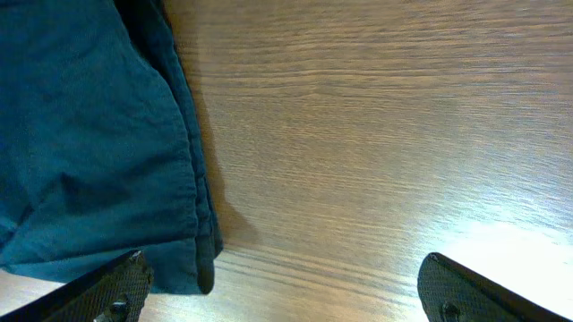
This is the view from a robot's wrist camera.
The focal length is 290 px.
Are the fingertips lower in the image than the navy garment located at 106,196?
Yes
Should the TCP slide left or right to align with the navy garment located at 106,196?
Left
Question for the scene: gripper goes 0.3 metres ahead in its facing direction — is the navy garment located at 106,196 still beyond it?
No
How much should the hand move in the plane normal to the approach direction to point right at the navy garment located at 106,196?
Left: 0.180 metres, then down: 0.083 metres
